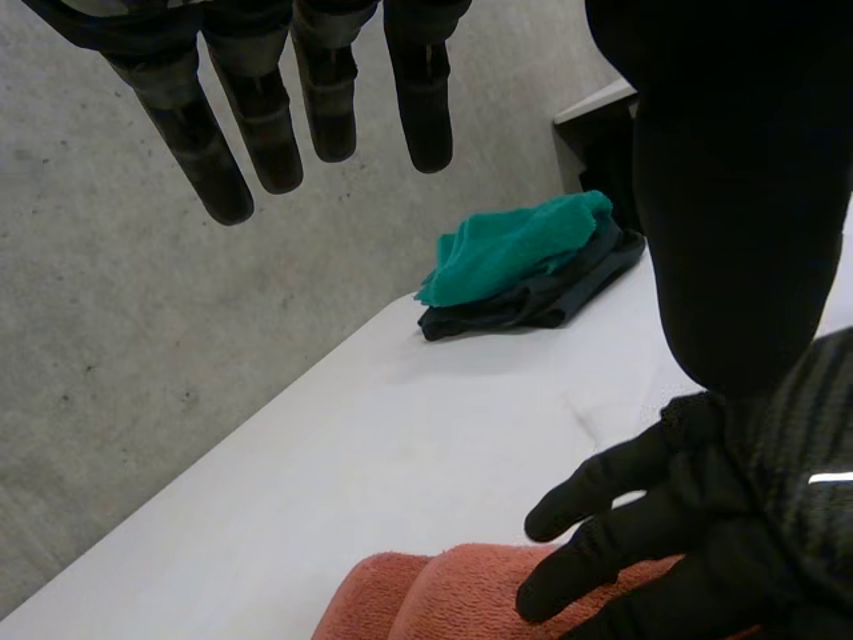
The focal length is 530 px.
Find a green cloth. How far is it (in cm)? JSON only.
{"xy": [496, 250], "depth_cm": 58.6}
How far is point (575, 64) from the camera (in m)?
1.895
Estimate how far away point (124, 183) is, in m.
0.647
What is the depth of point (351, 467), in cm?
47.9
